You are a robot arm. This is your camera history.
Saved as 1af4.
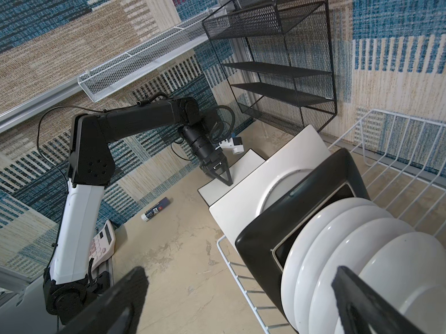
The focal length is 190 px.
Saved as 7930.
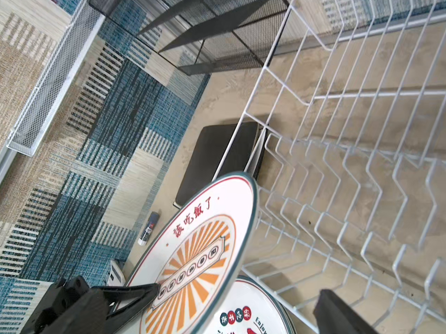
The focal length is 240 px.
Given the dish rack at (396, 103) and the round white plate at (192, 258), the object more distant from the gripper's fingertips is the dish rack.
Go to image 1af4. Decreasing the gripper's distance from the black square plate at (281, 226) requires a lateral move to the right.
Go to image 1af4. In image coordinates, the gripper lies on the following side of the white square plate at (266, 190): left.
